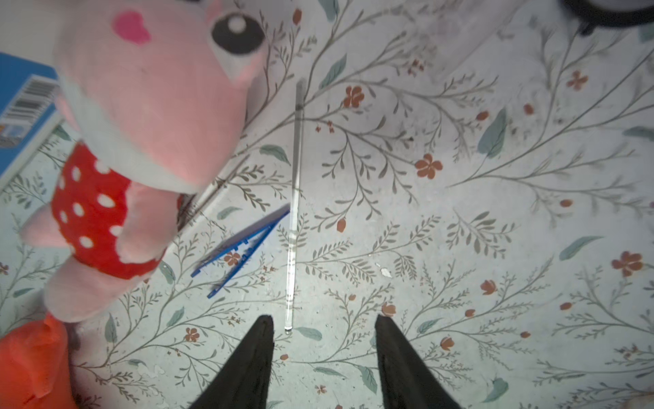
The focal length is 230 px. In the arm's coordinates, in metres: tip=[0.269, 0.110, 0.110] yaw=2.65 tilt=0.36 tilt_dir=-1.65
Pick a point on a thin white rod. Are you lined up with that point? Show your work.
Thin white rod: pixel (295, 198)
Going straight down, the gripper lands at: (339, 246)
Offset right in the picture ≈ -0.038 m
Offset up in the picture ≈ 0.037 m
Picture right, in the arm's axes = (cos(yaw), sin(yaw)) = (cos(2.65), sin(2.65)) = (-0.882, 0.472)
Picture up, in the arm's axes = (-sin(yaw), cos(yaw)) = (-0.472, -0.882)
Move = offset right * picture right + offset up * picture up = -0.038 * (-0.882, 0.472) + 0.037 * (-0.472, -0.882) = (0.016, -0.051) m
Goal = tip + move = (0.269, 0.110) + (0.016, -0.051) = (0.285, 0.059) m
Distance to move = sqrt(0.016^2 + (-0.051)^2) = 0.053 m
Lined up (within 0.02 m)? 0.053 >= 0.02, so no
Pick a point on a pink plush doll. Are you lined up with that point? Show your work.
Pink plush doll: pixel (141, 117)
Going straight down, the gripper lands at: (339, 246)
Offset right in the picture ≈ -0.089 m
Offset up in the picture ≈ 0.084 m
Picture right, in the arm's axes = (cos(yaw), sin(yaw)) = (cos(2.65), sin(2.65)) = (-0.882, 0.472)
Picture up, in the arm's axes = (-sin(yaw), cos(yaw)) = (-0.472, -0.882)
Move = offset right * picture right + offset up * picture up = -0.089 * (-0.882, 0.472) + 0.084 * (-0.472, -0.882) = (0.039, -0.116) m
Goal = tip + move = (0.269, 0.110) + (0.039, -0.116) = (0.308, -0.006) m
Distance to move = sqrt(0.039^2 + (-0.116)^2) = 0.122 m
Lined up (within 0.02 m)? 0.122 >= 0.02, so no
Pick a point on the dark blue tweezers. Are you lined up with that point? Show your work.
Dark blue tweezers: pixel (258, 242)
Going straight down, the gripper lands at: (339, 246)
Offset right in the picture ≈ -0.070 m
Offset up in the picture ≈ 0.001 m
Picture right, in the arm's axes = (cos(yaw), sin(yaw)) = (cos(2.65), sin(2.65)) = (-0.882, 0.472)
Picture up, in the arm's axes = (-sin(yaw), cos(yaw)) = (-0.472, -0.882)
Move = offset right * picture right + offset up * picture up = -0.070 * (-0.882, 0.472) + 0.001 * (-0.472, -0.882) = (0.061, -0.034) m
Goal = tip + move = (0.269, 0.110) + (0.061, -0.034) = (0.330, 0.076) m
Distance to move = sqrt(0.061^2 + (-0.034)^2) = 0.070 m
Lined up (within 0.02 m)? 0.070 >= 0.02, so no
